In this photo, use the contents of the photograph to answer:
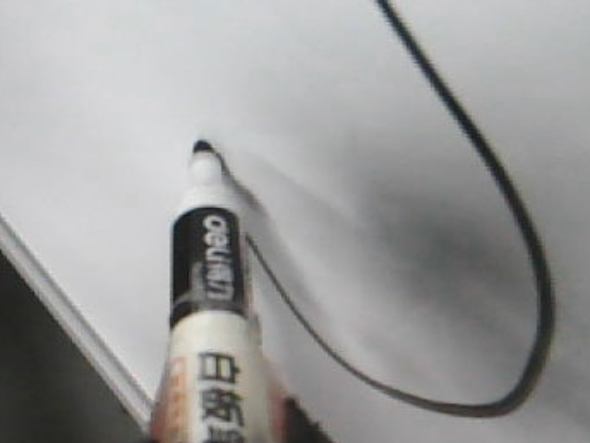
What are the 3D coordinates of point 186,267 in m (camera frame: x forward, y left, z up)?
(0.147, 0.019, -0.008)

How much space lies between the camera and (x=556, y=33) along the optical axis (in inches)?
4.54

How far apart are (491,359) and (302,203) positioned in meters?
0.05

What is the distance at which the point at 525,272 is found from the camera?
5.37 inches

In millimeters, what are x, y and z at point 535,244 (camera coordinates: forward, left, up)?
(133, -36, -4)

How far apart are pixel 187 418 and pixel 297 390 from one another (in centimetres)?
9.6

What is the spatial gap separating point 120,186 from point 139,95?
39 millimetres

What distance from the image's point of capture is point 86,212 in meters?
0.26

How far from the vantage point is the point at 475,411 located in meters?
0.16

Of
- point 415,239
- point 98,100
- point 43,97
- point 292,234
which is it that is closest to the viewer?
point 415,239

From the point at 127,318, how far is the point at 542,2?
0.615ft

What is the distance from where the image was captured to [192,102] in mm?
182

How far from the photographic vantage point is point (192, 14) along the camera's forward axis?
168 millimetres

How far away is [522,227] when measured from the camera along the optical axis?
13.3cm

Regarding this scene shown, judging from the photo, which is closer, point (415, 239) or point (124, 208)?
point (415, 239)

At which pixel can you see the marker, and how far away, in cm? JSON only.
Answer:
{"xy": [208, 333], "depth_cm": 13.2}

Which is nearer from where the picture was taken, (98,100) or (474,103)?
(474,103)

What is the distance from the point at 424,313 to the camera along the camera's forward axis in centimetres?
15.8
